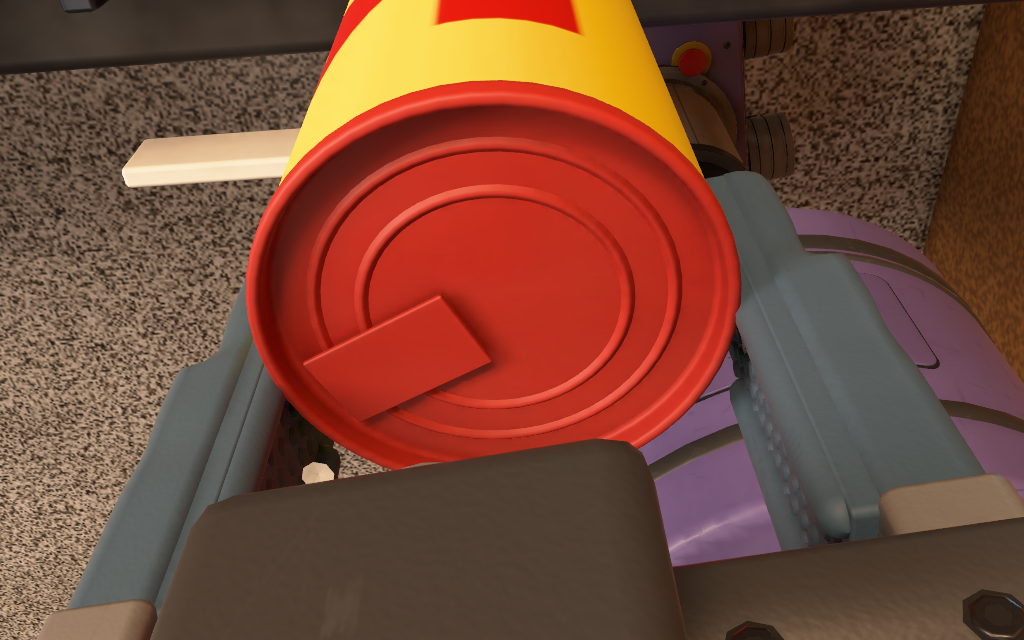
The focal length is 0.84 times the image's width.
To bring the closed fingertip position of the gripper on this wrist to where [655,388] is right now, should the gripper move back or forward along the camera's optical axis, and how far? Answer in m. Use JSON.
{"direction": "back", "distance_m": 0.026}

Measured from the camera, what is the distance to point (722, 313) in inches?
4.74

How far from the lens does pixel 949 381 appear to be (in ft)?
1.499

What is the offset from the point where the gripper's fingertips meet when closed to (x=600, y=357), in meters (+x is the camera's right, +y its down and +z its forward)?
(0.013, 0.013, -0.031)

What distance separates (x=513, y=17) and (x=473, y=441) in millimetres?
65

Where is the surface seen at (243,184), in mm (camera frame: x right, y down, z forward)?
(-485, -245, 1552)

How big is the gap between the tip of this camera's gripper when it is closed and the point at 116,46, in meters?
0.395

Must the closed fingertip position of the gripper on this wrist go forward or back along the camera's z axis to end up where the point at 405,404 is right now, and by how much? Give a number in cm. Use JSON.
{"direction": "back", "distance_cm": 2.5}

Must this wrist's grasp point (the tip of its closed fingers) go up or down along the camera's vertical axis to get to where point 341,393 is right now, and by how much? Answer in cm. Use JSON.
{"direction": "down", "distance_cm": 1.8}

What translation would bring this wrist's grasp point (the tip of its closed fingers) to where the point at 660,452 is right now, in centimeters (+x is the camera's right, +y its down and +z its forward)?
(8.0, 7.9, 30.9)

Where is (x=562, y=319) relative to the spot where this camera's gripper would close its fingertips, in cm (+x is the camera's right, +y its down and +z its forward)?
(0.7, 0.7, -3.5)

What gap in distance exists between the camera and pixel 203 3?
448 millimetres

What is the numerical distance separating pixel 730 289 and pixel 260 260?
62 millimetres

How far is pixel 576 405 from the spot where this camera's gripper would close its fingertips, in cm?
3.3

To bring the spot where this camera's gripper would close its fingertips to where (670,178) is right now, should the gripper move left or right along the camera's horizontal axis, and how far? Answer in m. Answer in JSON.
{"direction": "right", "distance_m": 0.020}

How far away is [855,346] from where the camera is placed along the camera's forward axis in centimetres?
10.4

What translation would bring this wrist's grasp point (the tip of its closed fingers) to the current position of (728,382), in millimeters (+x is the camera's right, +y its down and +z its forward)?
(119, 42, 314)

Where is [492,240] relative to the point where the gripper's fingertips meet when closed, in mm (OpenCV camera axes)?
(-3, -3, -43)

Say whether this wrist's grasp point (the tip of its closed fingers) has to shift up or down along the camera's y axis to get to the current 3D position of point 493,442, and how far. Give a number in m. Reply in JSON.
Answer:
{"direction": "down", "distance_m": 0.027}

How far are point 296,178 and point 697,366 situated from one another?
6.3cm
